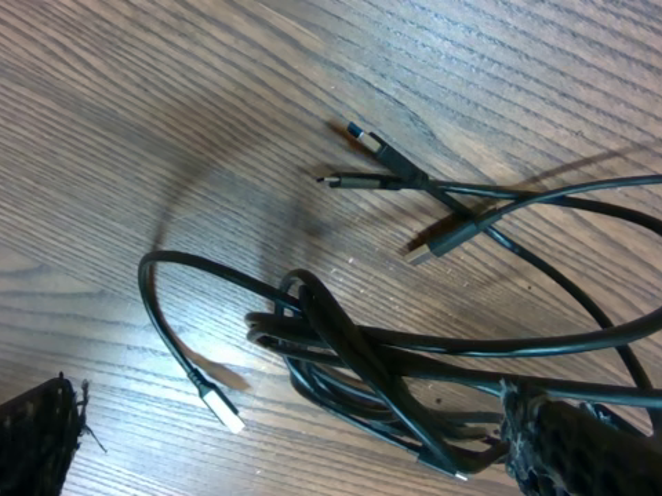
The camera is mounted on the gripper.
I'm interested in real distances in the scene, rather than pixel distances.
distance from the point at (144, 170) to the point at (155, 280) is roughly 6.0 cm
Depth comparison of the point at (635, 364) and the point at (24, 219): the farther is the point at (635, 364).
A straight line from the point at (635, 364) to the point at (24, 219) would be 35.1 cm long.
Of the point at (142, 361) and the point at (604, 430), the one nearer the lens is the point at (604, 430).
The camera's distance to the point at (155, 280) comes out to 23.3 cm.
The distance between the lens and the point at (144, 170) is 21.1 cm.
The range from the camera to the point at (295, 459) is 28.9 cm.
